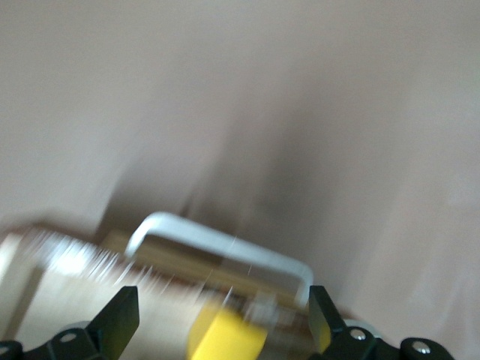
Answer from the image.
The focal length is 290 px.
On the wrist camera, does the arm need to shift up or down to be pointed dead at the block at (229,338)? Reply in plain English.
In my own camera frame, to point at the block at (229,338) I have to go down.

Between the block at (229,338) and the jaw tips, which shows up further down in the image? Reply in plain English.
The block at (229,338) is further down in the image.

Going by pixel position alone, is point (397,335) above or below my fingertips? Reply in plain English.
In the image, point (397,335) is below the fingertips.

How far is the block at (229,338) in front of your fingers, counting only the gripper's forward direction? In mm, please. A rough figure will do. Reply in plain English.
Along the gripper's pointing direction, the block at (229,338) lies ahead of the fingertips by 66 mm.

